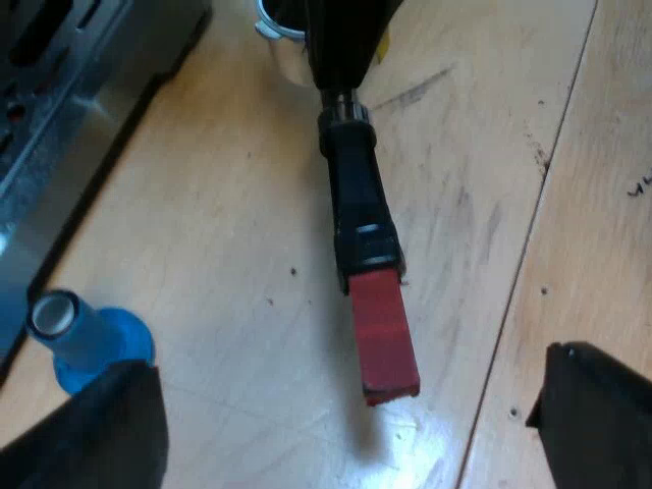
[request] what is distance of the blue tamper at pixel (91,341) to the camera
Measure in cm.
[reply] 28.6
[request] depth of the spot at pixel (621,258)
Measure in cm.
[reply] 35.1
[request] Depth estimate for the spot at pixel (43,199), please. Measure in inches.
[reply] 12.7
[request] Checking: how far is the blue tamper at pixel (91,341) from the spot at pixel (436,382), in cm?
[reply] 17.2
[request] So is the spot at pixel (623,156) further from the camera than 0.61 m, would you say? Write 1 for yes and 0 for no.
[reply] 0
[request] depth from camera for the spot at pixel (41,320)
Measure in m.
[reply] 0.272
